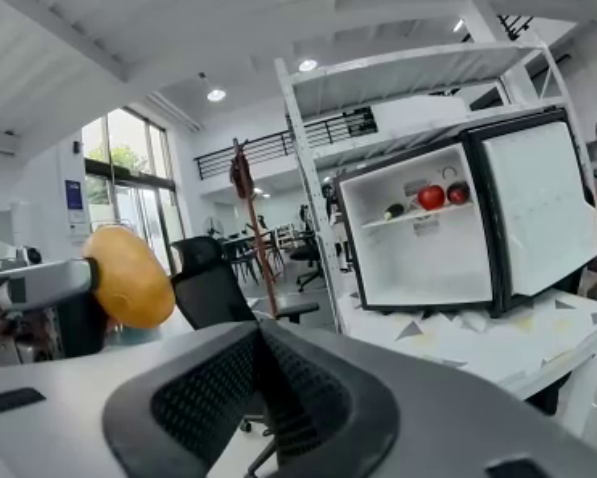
**farther from camera: the point at <57, 161> than the point at <329, 229>?**
yep

**What distance is the point at <370, 4> from the camera at? Round it. Say it as you would aloud.**
one hundred forty-three centimetres

**How far is it from the point at <370, 4> over to the point at <224, 8>? Round it. Say it as you would aloud.**
one hundred twenty centimetres

**Please compare the point at <409, 185> and the point at <237, 71> and say which is nearer to the camera.**
the point at <409, 185>

**I want to know how far the point at <139, 57> is from the point at <237, 71>. Round it. Say it as you would aloud.**
three hundred ninety-six centimetres

**Work out how far the point at <139, 57> is from the camera's viewpoint. Round it. Say it as you would aloud.**
one hundred forty-seven centimetres

